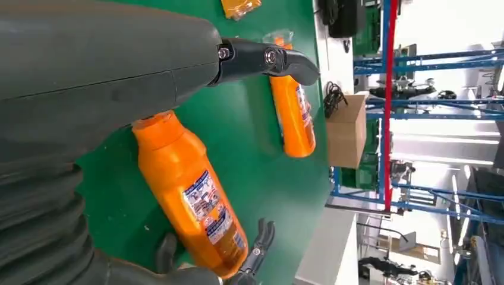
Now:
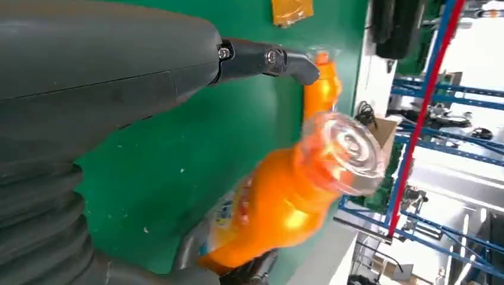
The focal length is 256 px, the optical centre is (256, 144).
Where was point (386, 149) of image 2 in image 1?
[359, 121]
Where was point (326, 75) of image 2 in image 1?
hidden
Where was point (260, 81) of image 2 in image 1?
hidden
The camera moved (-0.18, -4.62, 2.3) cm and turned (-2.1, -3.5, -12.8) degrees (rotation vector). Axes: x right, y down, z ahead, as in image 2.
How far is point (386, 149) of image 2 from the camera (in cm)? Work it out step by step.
Match in image 1: (359, 121)
Lens distortion: small
Corrected for the turn = (359, 121) rotated by (2.1, 3.5, 12.8) degrees = (382, 137)
Parallax in y = 137 - 149 = -12 px
Pixels from centre = 137 - 144 = -7 px
Depth = (focal length * move down - pixels from centre * move ahead) / parallax = (256 * (-4.62) - (-7) * 2.3) / (-12) = (-1182.72 - (-16.1)) / (-12) = -1166.62 / (-12) = 97.2 cm
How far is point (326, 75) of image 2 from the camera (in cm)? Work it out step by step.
Match in image 1: hidden, so can't triangulate
Depth ~ 51.6 cm
